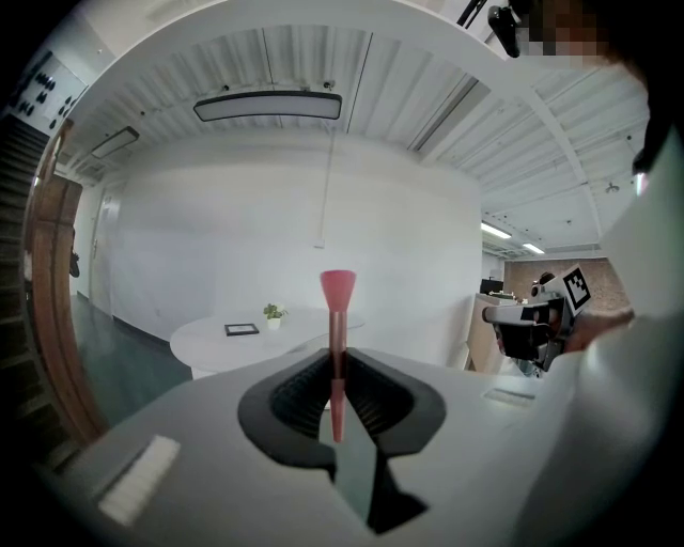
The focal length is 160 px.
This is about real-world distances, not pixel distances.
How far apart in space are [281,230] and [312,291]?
623 mm

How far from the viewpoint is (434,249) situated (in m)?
1.605

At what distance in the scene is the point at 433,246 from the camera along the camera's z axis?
1.604 m

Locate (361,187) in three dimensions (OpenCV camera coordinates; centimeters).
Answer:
(22.8, -84.3, 150.0)

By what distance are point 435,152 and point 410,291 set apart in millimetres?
1582

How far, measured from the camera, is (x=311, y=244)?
1.431 meters

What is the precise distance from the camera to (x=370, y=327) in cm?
149.9

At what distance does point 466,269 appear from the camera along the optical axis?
1674mm

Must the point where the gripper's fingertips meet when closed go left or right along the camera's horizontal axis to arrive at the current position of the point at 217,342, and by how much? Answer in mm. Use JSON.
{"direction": "left", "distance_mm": 513}

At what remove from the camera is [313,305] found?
142.9 cm

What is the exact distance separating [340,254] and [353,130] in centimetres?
142.8

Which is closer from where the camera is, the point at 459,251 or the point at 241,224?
the point at 241,224

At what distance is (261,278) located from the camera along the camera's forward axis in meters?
1.369

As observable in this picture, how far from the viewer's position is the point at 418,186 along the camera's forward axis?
1.596 meters

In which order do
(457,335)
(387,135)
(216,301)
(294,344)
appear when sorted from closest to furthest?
(294,344) → (216,301) → (387,135) → (457,335)

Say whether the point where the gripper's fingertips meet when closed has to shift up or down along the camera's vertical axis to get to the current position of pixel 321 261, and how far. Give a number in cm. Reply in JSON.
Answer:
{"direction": "up", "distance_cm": 14.5}

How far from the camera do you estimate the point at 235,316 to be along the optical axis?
874 millimetres

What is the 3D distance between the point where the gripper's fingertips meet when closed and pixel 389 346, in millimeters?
1670

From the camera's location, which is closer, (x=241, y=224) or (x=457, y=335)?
(x=241, y=224)

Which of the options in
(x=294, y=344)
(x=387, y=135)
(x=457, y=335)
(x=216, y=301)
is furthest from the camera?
(x=457, y=335)

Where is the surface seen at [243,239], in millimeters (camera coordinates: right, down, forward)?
(-884, -292, 1348)

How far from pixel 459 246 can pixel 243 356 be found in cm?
222.0

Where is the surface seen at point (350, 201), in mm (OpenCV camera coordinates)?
(106, -678, 1481)

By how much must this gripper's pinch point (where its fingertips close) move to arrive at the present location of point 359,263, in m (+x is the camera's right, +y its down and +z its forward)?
(0.184, -0.128, 1.377)

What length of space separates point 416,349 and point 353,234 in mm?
1410

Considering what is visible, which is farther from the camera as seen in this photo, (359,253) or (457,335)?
(457,335)

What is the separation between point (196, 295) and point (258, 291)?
0.686 m
